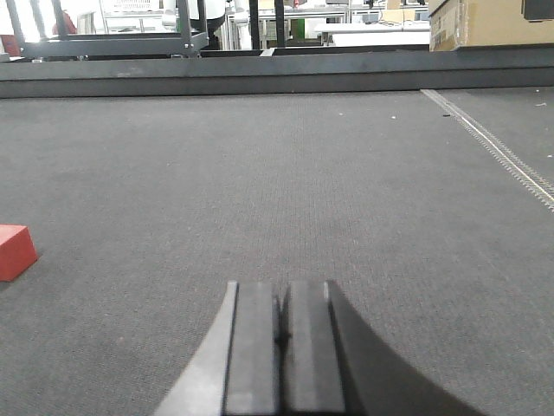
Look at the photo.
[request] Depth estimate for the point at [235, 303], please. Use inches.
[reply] 4.0
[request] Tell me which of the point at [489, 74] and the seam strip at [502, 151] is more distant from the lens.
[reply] point at [489, 74]
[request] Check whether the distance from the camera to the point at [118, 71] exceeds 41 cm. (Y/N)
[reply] Y
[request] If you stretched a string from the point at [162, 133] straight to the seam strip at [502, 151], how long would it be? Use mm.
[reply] 515
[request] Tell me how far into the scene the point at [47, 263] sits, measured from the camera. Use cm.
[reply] 37.9
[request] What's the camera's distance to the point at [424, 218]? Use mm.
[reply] 424
